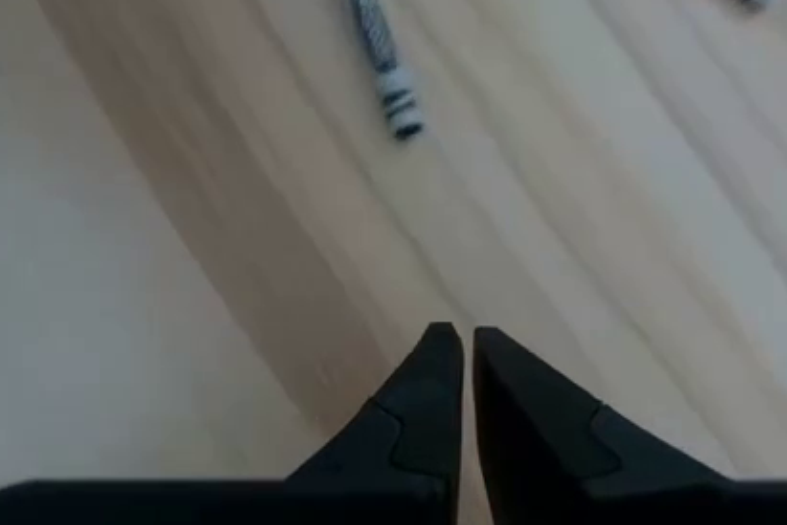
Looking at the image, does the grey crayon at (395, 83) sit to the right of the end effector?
no

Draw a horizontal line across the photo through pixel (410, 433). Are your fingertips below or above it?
above

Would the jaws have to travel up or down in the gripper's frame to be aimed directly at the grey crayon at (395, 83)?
up

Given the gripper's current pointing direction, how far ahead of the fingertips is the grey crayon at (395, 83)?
84 millimeters

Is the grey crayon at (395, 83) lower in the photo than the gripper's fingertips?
no

